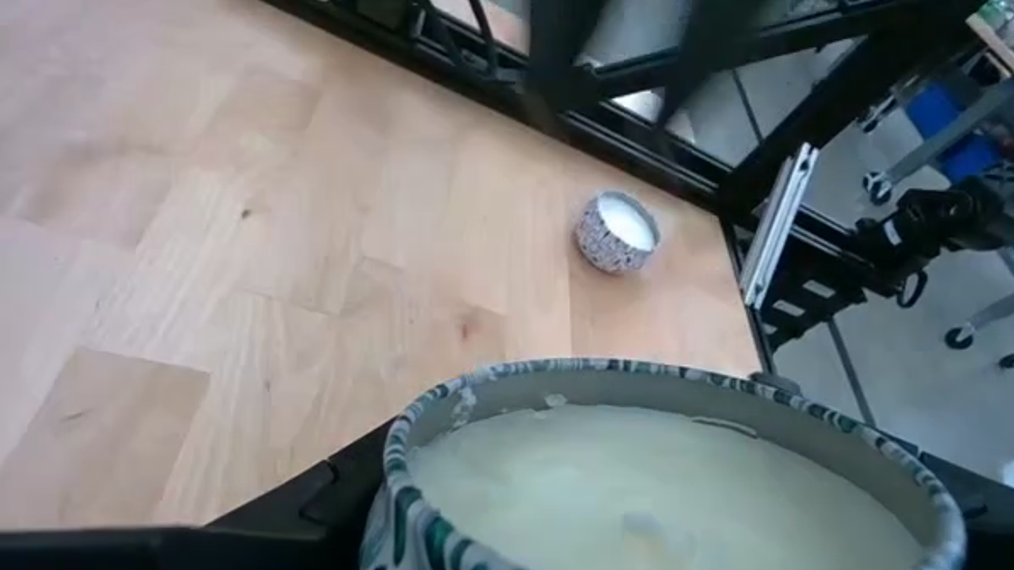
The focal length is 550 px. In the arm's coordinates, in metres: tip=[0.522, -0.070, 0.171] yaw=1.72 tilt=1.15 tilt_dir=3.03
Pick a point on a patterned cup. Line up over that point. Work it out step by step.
Patterned cup: at (412, 557)
Where the gripper would land: (597, 405)
Gap right in the image: about -0.037 m
Gap up in the image: about -0.039 m
Image right, in the arm's axes = (cos(yaw), sin(yaw)) = (cos(1.72), sin(1.72)) = (-0.149, 0.989)
Image up, in the arm's axes = (-sin(yaw), cos(yaw)) = (-0.989, -0.149)
Move = gap right * image right + gap up * image up = -0.037 * (-0.149, 0.989) + (-0.039) * (-0.989, -0.149) = (0.044, -0.031) m
New position = tip + move = (0.522, -0.070) + (0.044, -0.031) = (0.566, -0.101) m
Length of the move = sqrt(0.044^2 + (-0.031)^2) = 0.054 m
Already lined up (within 0.02 m)? 0.054 >= 0.02, so no
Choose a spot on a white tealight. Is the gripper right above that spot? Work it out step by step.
White tealight: at (623, 219)
Where the gripper would land: (597, 405)
Gap right in the image: about 0.120 m
Gap up in the image: about 0.257 m
Image right, in the arm's axes = (cos(yaw), sin(yaw)) = (cos(1.72), sin(1.72)) = (-0.149, 0.989)
Image up, in the arm's axes = (-sin(yaw), cos(yaw)) = (-0.989, -0.149)
Move = gap right * image right + gap up * image up = 0.120 * (-0.149, 0.989) + 0.257 * (-0.989, -0.149) = (-0.272, 0.080) m
New position = tip + move = (0.522, -0.070) + (-0.272, 0.080) = (0.250, 0.010) m
Length of the move = sqrt((-0.272)^2 + 0.080^2) = 0.284 m
Lined up (within 0.02 m)? 0.284 >= 0.02, so no
